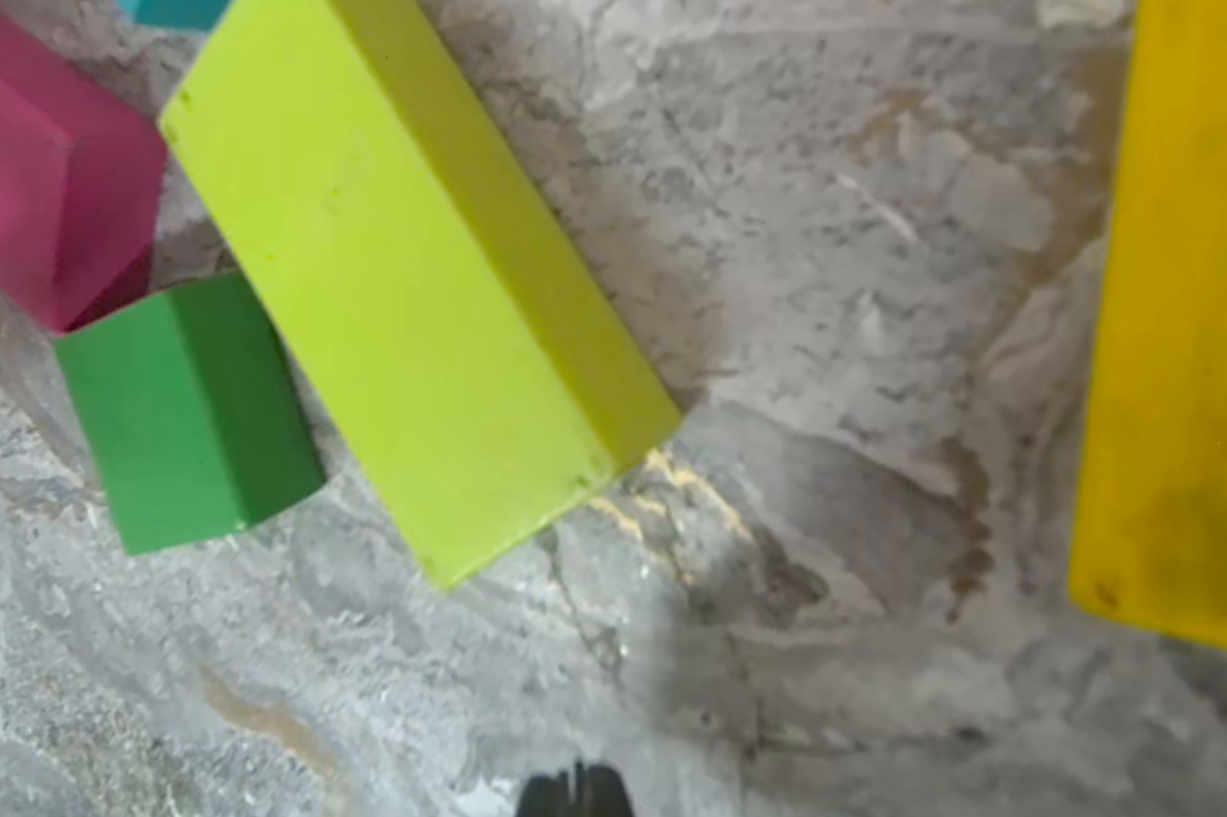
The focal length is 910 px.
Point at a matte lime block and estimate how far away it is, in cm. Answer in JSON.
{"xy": [471, 360], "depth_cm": 9.0}
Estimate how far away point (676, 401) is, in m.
0.097
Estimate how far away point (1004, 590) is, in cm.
8.4
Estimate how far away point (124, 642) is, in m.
0.164
